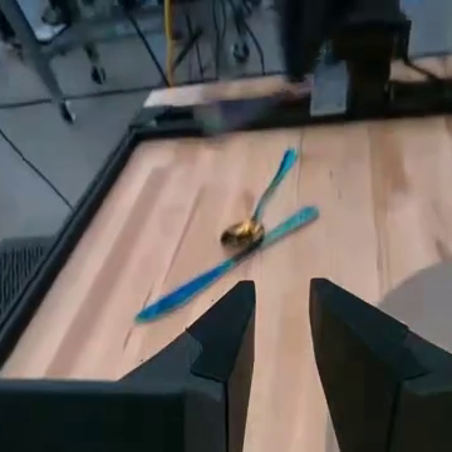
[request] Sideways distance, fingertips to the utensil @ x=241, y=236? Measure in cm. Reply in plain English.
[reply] Centering the tool tip on the utensil @ x=241, y=236 calls for a sideways translation of 1.7 centimetres left.
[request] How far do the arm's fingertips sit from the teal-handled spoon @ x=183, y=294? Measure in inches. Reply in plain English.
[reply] Measured at the fingertips, my distance to the teal-handled spoon @ x=183, y=294 is 12.8 inches.
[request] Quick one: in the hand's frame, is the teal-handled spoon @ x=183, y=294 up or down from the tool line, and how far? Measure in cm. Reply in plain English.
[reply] The up/down offset of the teal-handled spoon @ x=183, y=294 from the tool axis, in the gripper's own frame, is 15.1 centimetres down.
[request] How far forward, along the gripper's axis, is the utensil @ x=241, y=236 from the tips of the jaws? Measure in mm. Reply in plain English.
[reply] The utensil @ x=241, y=236 lies ahead of the gripper tips, along the gripper axis, by 328 millimetres.
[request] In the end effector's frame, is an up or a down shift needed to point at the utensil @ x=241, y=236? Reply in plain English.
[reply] To aim directly at the utensil @ x=241, y=236, the end effector must shift, in its own frame, down.
